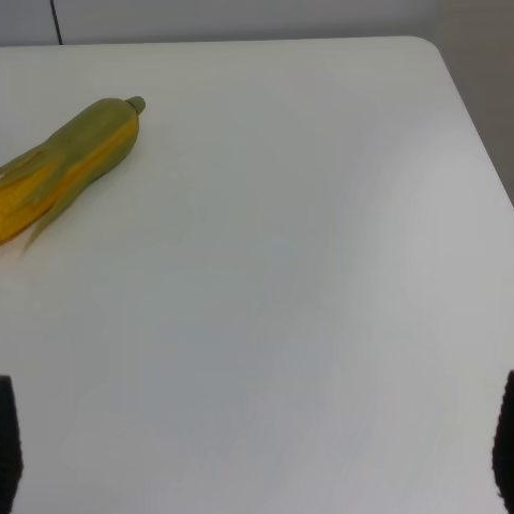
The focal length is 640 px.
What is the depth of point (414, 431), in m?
0.40
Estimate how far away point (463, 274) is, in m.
0.48
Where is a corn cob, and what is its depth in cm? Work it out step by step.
Pixel: (43, 181)
Opposite edges: (32, 150), (69, 206)
Span in the image = √((69 − 32)² + (206 − 150)²) = 67 px
Real span ≈ 5.0 cm
Depth = focal length × real span ÷ span in the image = 640 × 5.0 ÷ 67 = 47.8 cm
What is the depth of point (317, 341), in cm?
44.1
